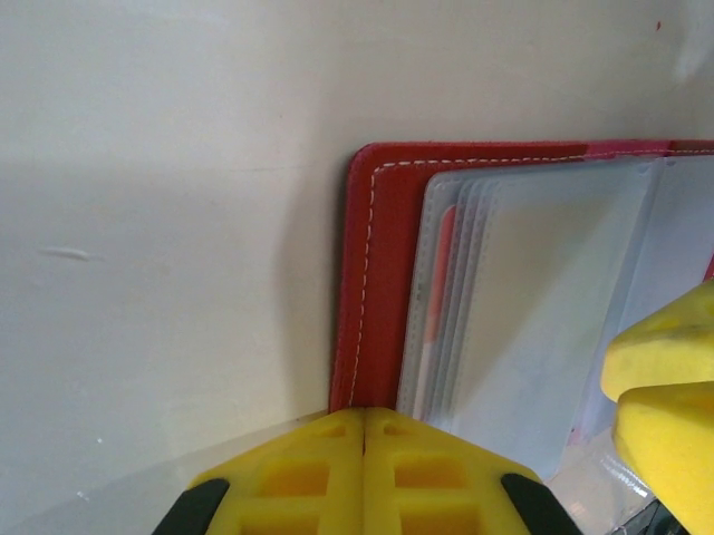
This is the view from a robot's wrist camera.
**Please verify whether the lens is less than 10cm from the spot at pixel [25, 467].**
yes

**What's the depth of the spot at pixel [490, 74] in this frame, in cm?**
8.0

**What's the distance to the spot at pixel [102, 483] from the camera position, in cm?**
6.9

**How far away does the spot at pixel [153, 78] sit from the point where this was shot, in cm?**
5.3

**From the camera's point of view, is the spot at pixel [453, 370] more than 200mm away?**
no

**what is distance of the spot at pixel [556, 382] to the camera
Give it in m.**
0.121

